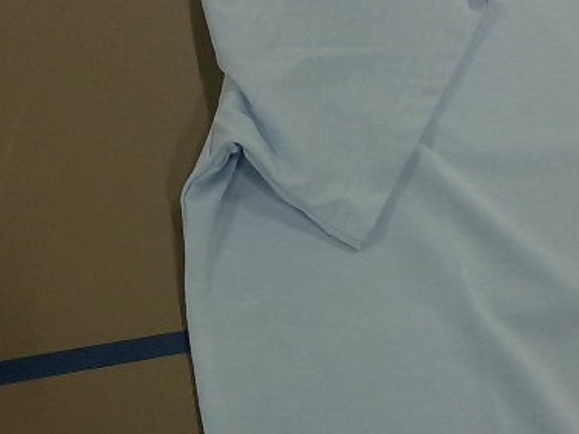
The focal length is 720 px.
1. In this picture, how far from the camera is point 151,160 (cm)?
34.7 cm.
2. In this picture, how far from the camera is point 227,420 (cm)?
31.5 cm.
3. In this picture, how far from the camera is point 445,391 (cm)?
34.0 cm.
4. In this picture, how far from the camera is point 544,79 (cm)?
41.2 cm.
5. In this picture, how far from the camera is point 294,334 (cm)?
33.3 cm.
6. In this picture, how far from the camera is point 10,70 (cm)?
34.3 cm.
